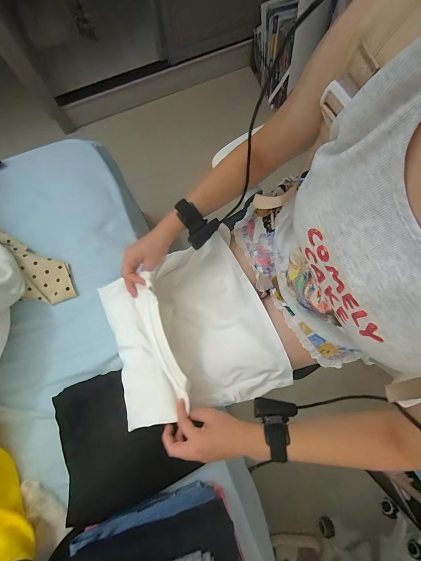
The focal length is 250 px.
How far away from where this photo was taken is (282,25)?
1.00 metres

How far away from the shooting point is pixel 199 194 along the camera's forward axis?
465mm

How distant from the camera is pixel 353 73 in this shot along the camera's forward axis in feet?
0.69

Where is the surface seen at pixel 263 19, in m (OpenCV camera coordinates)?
(0.213, -1.045, 1.016)

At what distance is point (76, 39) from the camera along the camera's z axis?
1.09 meters

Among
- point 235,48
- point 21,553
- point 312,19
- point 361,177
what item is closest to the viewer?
point 361,177

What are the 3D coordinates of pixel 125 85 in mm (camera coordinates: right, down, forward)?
(-364, -832, 1082)

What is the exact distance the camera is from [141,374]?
462 millimetres

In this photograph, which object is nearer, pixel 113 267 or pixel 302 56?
pixel 113 267

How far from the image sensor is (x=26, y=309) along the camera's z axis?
0.54 m

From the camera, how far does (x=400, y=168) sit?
0.642 ft

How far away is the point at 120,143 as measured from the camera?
4.291 feet

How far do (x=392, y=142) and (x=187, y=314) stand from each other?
45.0cm

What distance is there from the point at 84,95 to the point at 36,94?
0.49 m

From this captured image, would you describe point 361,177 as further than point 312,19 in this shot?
No

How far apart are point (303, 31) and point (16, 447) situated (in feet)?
5.21

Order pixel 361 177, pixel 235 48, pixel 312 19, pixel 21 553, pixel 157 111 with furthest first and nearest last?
pixel 157 111
pixel 235 48
pixel 312 19
pixel 21 553
pixel 361 177

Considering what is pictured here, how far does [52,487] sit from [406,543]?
1851 millimetres

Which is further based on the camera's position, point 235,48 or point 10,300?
point 235,48

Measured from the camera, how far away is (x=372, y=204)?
0.22m

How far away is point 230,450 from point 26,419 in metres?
0.41

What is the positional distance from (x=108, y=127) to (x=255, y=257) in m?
1.11

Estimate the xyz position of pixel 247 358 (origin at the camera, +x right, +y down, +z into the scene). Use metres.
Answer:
(0.078, 0.165, 0.537)
